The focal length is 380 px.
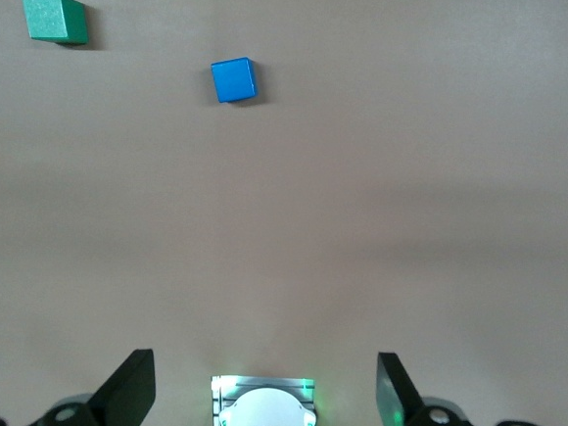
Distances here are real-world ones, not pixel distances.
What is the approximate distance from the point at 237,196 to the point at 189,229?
9.8 centimetres

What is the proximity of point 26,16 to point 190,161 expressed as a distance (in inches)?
10.32

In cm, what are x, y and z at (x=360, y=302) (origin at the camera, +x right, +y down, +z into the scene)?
(13.4, 15.5, 65.2)

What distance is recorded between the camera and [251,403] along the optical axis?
0.678 metres

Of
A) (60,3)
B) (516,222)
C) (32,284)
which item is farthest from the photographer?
(32,284)

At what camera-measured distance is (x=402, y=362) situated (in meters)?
0.690

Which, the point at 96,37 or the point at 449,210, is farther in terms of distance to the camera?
the point at 449,210

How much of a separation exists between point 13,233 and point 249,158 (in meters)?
0.412

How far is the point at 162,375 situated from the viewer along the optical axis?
2.342 feet

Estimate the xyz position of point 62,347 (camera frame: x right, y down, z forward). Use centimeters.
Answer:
(-40.9, 24.8, 69.9)

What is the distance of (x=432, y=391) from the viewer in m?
0.710

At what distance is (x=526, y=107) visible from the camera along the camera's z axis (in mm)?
543

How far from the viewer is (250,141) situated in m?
0.571

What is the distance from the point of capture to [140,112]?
0.563 metres

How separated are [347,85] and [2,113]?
0.506 metres

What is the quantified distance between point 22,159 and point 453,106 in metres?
0.654

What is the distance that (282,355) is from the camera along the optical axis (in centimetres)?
69.2

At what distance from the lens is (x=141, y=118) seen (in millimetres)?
565

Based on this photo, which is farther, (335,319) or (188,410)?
(188,410)

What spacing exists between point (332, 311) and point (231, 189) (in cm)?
27.6

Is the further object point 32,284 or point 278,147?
point 32,284

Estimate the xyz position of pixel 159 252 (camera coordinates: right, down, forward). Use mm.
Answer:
(-207, 65, 632)

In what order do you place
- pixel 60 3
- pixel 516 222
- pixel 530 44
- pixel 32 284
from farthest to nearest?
pixel 32 284 → pixel 516 222 → pixel 530 44 → pixel 60 3
